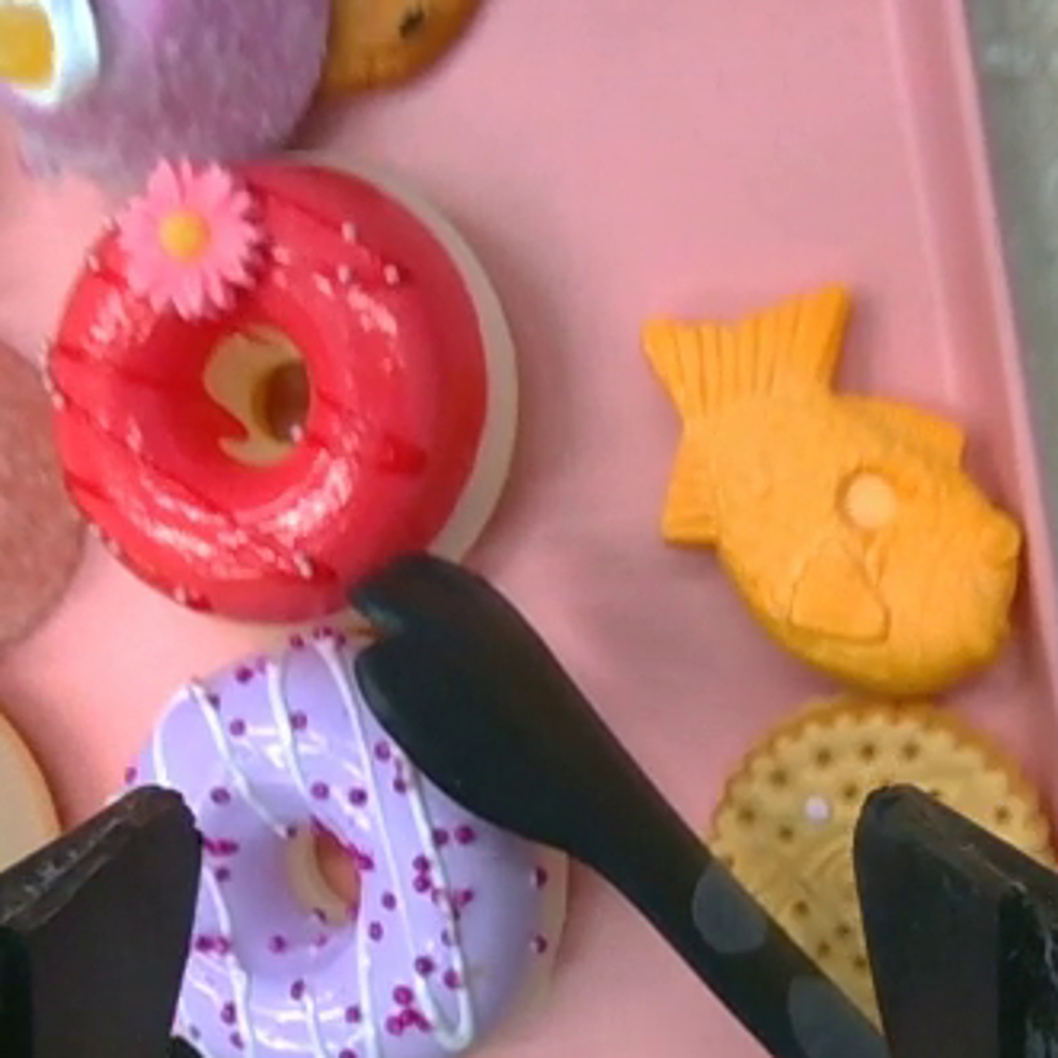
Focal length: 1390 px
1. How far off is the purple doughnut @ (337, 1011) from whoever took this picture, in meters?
I'd say 0.193 m.
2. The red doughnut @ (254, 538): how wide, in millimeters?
I'd say 64 mm.
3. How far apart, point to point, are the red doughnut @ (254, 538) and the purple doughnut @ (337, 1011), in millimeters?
I get 66 mm.
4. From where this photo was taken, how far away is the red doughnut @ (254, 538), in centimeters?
That's 18.9 cm.
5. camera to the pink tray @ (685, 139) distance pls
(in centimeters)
About 19.5 cm.
